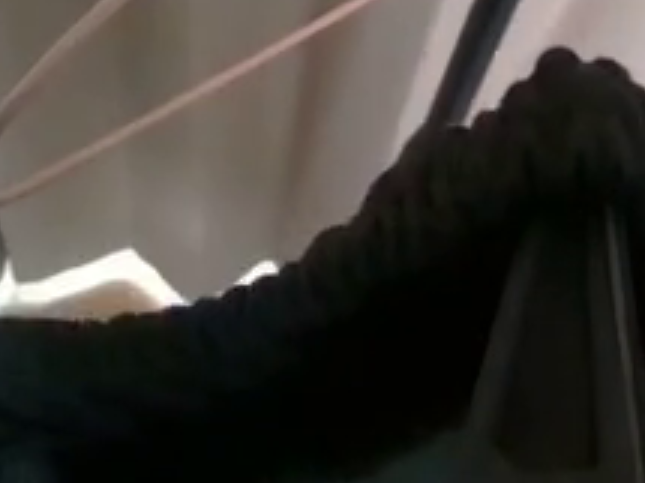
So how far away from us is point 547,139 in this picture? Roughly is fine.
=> 0.11 meters.
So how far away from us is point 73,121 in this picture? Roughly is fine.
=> 1.09 meters.
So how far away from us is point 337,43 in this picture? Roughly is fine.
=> 0.90 meters.
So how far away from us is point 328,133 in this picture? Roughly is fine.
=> 1.03 meters.
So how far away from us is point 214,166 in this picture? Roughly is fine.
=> 1.11 meters.
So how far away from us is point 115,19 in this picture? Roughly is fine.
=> 0.95 meters.
